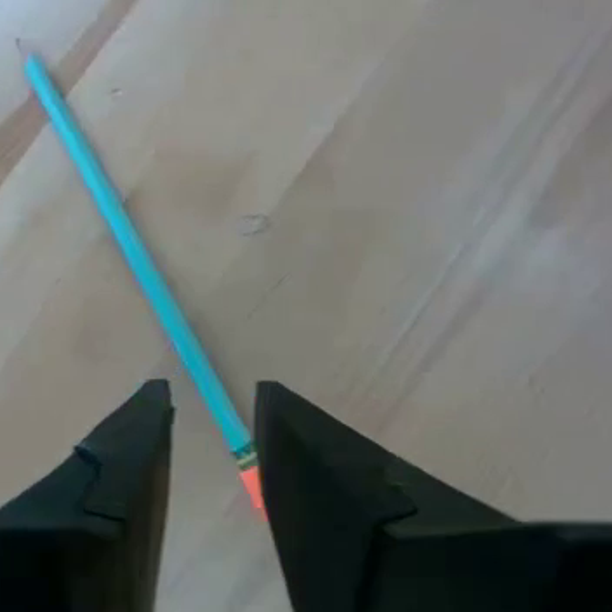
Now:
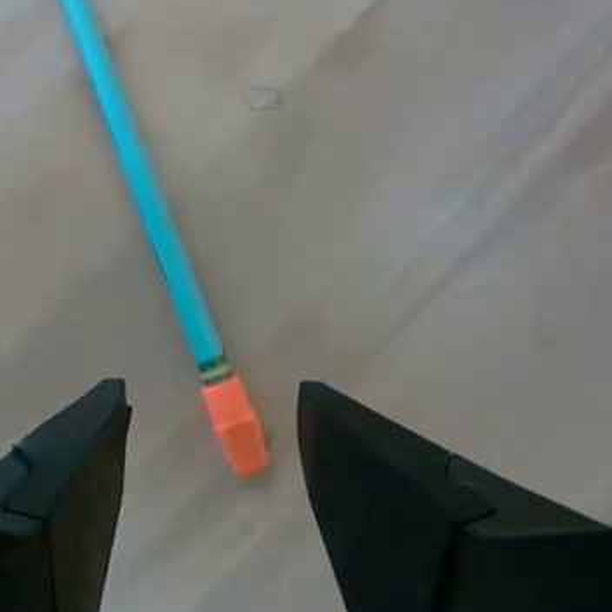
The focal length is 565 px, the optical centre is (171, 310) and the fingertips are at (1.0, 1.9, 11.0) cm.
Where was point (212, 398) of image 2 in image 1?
[249, 480]
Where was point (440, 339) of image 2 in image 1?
[445, 398]
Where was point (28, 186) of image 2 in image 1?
[78, 327]
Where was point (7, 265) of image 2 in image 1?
[70, 391]
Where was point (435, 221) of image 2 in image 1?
[421, 295]
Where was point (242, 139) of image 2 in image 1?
[242, 260]
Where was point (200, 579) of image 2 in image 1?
out of view
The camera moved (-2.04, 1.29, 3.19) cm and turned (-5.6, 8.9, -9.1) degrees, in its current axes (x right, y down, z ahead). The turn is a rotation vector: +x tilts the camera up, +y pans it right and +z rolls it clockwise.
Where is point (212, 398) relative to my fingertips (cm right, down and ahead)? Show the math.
In image 1: (249, 480)
Lens distortion: small
With the camera's turn undone = (249, 480) rotated by (5.6, -8.9, 9.1) degrees = (138, 424)
Disparity in x = 138 - 212 = -74 px
Pixels from centre = 138 - 171 = -33 px
Depth = (focal length * move right - pixels from centre * move ahead) / disparity = (565 * (-2.04) - (-33) * 3.19) / (-74) = (-1152.6 - (-105.27)) / (-74) = -1047.33 / (-74) = 14.2 cm
Right of the camera = (x - centre x) * depth / focal length = (212 - 171) * 14.2 / 565 = 1.0 cm
Down from the camera = (y - centre y) * depth / focal length = (398 - 310) * 14.2 / 565 = 2.2 cm
From the fingertips = (right, down, depth) - fingertips = (1.0, 2.2, 14.2) - (1.0, 1.9, 11.0) = (0.0, 0.3, 3.2) cm
Between the fingers? no
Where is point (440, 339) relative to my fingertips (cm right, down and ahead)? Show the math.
In image 1: (445, 398)
Lens distortion: small
With the camera's turn undone = (445, 398) rotated by (5.6, -8.9, 9.1) degrees = (329, 371)
Disparity in x = 329 - 440 = -111 px
Pixels from centre = 329 - 171 = 158 px
Depth = (focal length * move right - pixels from centre * move ahead) / disparity = (565 * (-2.04) - 158 * 3.19) / (-111) = (-1152.6 - 504.02) / (-111) = -1656.62 / (-111) = 14.9 cm
Right of the camera = (x - centre x) * depth / focal length = (440 - 171) * 14.9 / 565 = 7.1 cm
Down from the camera = (y - centre y) * depth / focal length = (339 - 310) * 14.9 / 565 = 0.8 cm
From the fingertips = (right, down, depth) - fingertips = (7.1, 0.8, 14.9) - (1.0, 1.9, 11.0) = (6.1, -1.1, 3.9) cm
Between the fingers? no
